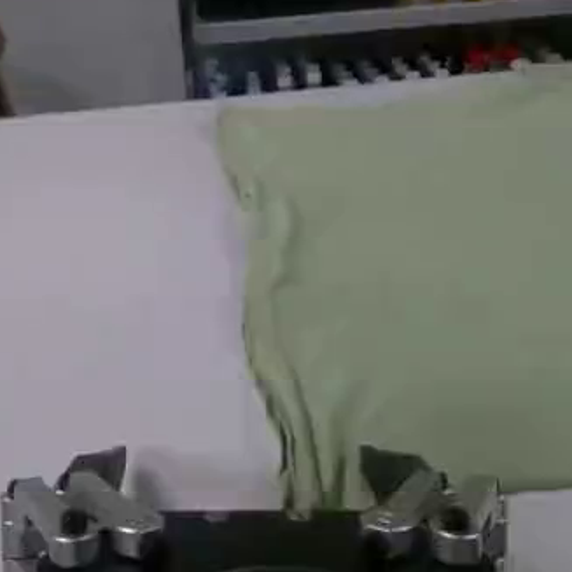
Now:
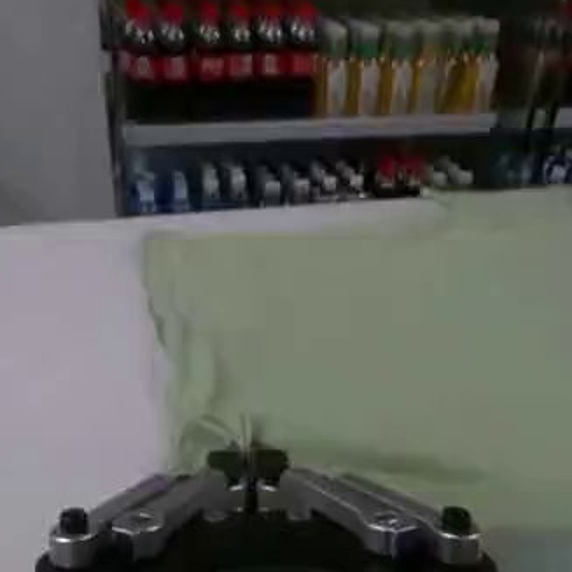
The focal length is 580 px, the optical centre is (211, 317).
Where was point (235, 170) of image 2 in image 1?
[310, 67]
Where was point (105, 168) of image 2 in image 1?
[178, 74]
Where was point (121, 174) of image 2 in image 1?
[193, 79]
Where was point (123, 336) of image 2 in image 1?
[201, 199]
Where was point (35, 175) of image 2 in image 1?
[108, 84]
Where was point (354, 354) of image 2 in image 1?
[429, 212]
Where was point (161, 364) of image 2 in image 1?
[238, 222]
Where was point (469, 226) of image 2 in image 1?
[564, 97]
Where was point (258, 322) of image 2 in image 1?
[332, 186]
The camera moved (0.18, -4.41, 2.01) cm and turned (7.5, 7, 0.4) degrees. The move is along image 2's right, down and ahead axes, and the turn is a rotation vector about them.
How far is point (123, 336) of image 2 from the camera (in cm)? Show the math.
In image 1: (201, 199)
Lens distortion: small
With the camera's turn undone = (201, 199) rotated by (-7.5, -7, -0.4) degrees = (130, 276)
Shift in y = 276 - 336 = -60 px
Pixels from centre = 276 - 317 = -41 px
Depth = (focal length * move down - pixels from centre * move ahead) / shift = (580 * (-4.41) - (-41) * 2.01) / (-60) = (-2557.8 - (-82.41)) / (-60) = -2475.39 / (-60) = 41.3 cm
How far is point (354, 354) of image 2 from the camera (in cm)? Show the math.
In image 1: (429, 212)
Lens distortion: small
With the camera's turn undone = (429, 212) rotated by (-7.5, -7, -0.4) degrees = (348, 290)
Shift in y = 290 - 354 = -64 px
Pixels from centre = 290 - 317 = -27 px
Depth = (focal length * move down - pixels from centre * move ahead) / shift = (580 * (-4.41) - (-27) * 2.01) / (-64) = (-2557.8 - (-54.27)) / (-64) = -2503.53 / (-64) = 39.1 cm
